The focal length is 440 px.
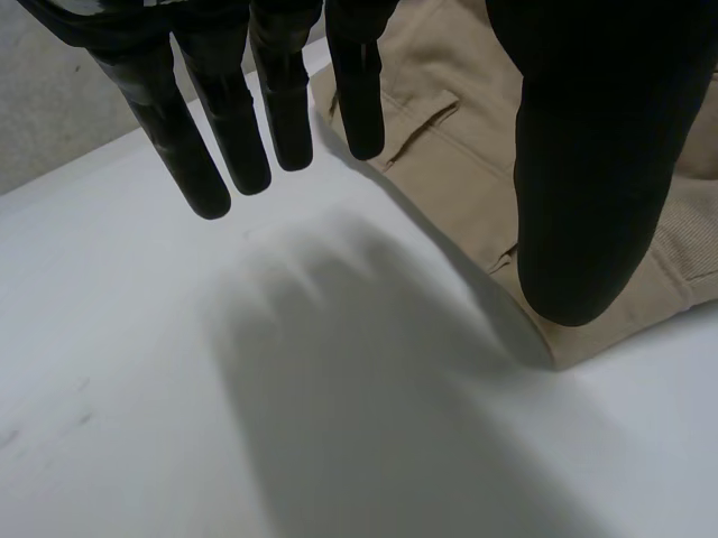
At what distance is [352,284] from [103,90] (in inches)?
19.49

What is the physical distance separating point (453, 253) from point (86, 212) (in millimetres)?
463

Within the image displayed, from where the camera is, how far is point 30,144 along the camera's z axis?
0.609 metres

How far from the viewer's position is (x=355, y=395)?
35.0 cm

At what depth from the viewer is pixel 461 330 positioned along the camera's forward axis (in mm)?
363

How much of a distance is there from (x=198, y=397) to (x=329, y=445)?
0.415ft

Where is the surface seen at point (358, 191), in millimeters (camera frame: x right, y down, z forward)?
(-2, -89, 483)

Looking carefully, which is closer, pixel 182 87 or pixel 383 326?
pixel 383 326

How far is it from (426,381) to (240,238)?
257 mm

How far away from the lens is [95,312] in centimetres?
45.4

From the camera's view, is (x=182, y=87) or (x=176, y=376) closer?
(x=176, y=376)

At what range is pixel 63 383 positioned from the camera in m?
0.408

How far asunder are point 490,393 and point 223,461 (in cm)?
21.1

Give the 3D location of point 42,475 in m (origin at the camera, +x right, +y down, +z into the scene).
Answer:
(-0.261, 0.167, 0.358)

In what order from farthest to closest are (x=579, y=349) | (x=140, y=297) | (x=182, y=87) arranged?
1. (x=182, y=87)
2. (x=140, y=297)
3. (x=579, y=349)

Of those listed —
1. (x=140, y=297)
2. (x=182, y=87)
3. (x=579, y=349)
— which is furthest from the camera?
(x=182, y=87)

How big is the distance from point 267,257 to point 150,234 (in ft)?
0.527

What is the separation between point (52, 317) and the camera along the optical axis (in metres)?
0.459

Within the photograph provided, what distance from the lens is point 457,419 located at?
323 millimetres

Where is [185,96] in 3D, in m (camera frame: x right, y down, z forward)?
(-0.267, -0.270, 0.671)

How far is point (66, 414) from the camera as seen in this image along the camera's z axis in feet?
1.273

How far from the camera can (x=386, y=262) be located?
0.418m
